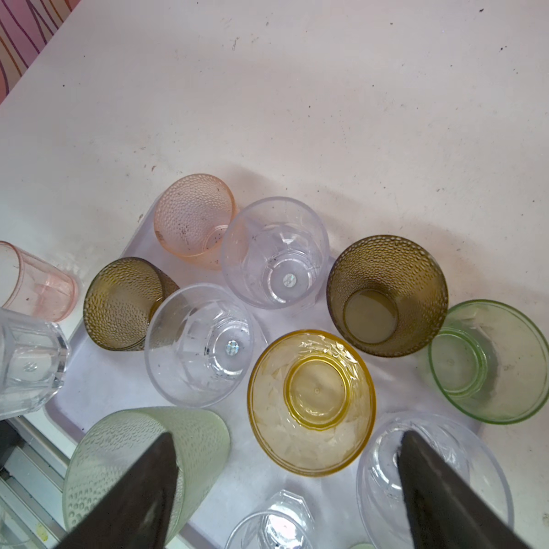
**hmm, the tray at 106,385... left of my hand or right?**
left

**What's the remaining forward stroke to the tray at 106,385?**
roughly 17.8 cm

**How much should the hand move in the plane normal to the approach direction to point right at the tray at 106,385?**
left by 18.0 cm / down by 15.5 cm

